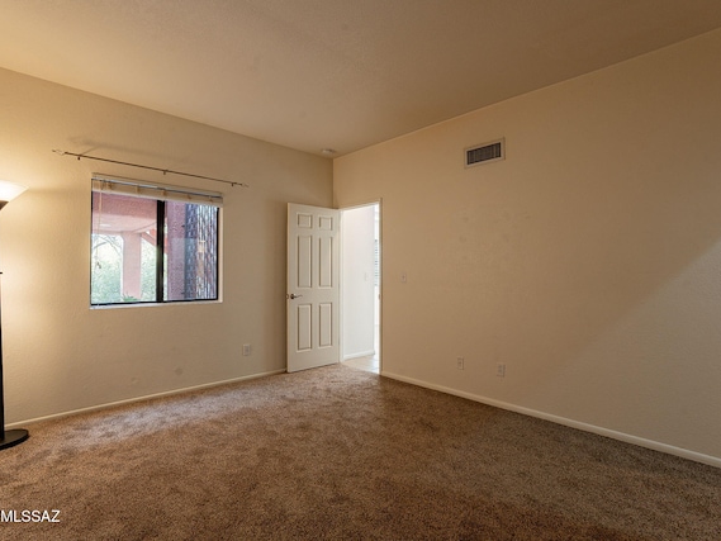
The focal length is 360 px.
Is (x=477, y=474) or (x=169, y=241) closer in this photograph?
(x=477, y=474)

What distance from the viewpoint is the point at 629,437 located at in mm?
2691

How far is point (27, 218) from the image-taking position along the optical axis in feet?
9.64

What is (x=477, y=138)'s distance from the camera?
3597mm

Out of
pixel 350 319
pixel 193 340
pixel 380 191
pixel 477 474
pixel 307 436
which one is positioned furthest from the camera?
pixel 350 319

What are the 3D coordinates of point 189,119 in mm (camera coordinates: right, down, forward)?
(-1788, -1573, 3777)

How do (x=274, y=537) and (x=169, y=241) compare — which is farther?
(x=169, y=241)

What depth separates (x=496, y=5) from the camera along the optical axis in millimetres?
2183

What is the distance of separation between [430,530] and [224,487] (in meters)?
1.16

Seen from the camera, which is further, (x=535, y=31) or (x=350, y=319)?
(x=350, y=319)

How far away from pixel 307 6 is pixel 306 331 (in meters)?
3.41

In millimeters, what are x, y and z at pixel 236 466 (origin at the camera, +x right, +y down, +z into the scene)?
(-788, 1243, 2298)

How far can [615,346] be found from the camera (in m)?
2.78

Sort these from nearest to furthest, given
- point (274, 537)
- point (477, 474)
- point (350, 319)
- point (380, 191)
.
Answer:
point (274, 537) < point (477, 474) < point (380, 191) < point (350, 319)

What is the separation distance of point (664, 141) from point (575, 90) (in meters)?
0.78

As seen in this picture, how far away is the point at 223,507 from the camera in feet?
6.25

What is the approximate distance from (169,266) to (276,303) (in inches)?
50.0

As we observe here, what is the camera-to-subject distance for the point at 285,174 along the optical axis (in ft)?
15.0

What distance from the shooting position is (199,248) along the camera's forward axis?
402cm

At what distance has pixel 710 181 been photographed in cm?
243

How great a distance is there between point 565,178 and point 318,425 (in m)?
2.85

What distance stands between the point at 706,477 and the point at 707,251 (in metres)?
1.40

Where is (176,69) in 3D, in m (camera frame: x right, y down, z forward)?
(-1.44, -1.58, 2.83)
